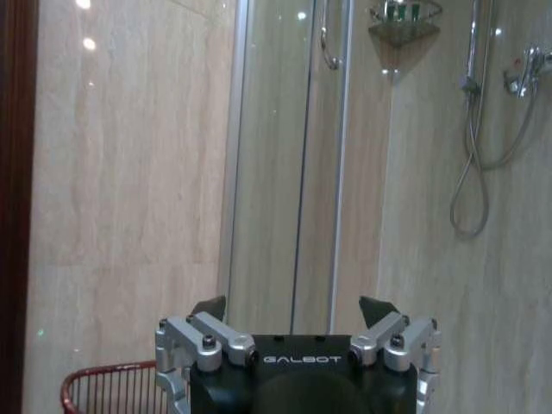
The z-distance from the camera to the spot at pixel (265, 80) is 96 cm.
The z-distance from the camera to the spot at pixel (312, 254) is 65 cm.
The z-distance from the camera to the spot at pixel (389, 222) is 143 cm.
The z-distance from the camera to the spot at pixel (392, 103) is 146 cm.
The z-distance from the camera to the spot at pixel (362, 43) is 133 cm.
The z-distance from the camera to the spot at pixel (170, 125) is 88 cm.
